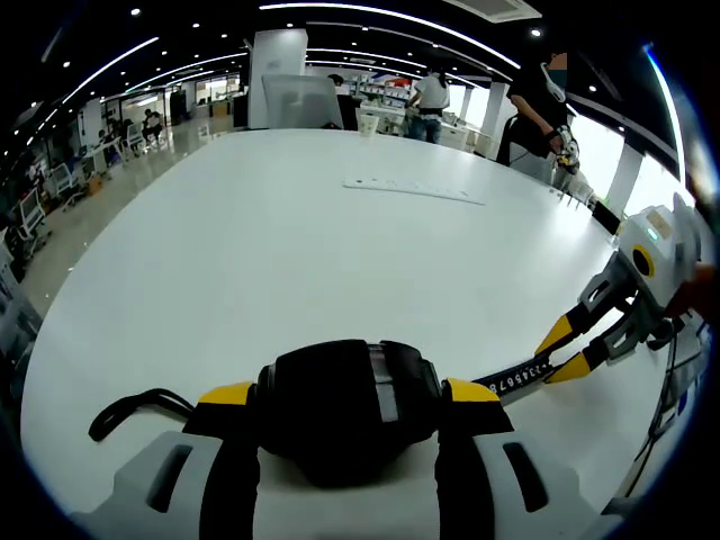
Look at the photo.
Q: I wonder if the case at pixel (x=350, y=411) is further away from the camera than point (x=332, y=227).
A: No.
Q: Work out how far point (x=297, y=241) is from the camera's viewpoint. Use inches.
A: 10.7in.
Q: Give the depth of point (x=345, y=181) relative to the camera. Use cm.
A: 42.2cm.
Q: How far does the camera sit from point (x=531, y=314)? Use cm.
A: 22.9cm.
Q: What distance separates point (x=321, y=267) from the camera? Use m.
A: 0.244m.
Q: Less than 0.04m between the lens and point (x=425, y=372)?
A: No.
